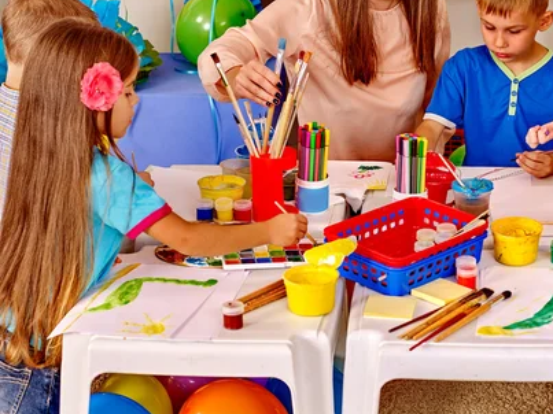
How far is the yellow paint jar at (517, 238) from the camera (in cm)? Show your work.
Edges: (491, 230), (542, 230)
Actual span across the line of sight ≈ 7.6 cm
Span in the image = 542 − 491 = 51 px
Focal length ≈ 1000 px
Distance from the camera = focal length × actual span / span in the image = 1000 × 7.6 / 51 = 149.0 cm
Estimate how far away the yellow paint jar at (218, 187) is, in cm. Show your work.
Edges: (198, 188), (245, 186)
Actual span across the line of sight ≈ 8.2 cm
Span in the image = √((245 − 198)² + (188 − 186)²) = 47 px
Distance from the camera = focal length × actual span / span in the image = 1000 × 8.2 / 47 = 174.5 cm
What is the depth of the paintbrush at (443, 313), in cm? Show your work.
Edges: (404, 338), (491, 289)
Actual span across the line of sight ≈ 13.0 cm
Span in the image = √((491 − 404)² + (338 − 289)²) = 100 px
Distance from the camera = focal length × actual span / span in the image = 1000 × 13.0 / 100 = 130.0 cm
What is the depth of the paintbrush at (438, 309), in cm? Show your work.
Edges: (389, 332), (478, 293)
Actual span across the line of sight ≈ 12.7 cm
Span in the image = √((478 − 389)² + (332 − 293)²) = 97 px
Distance from the camera = focal length × actual span / span in the image = 1000 × 12.7 / 97 = 130.9 cm
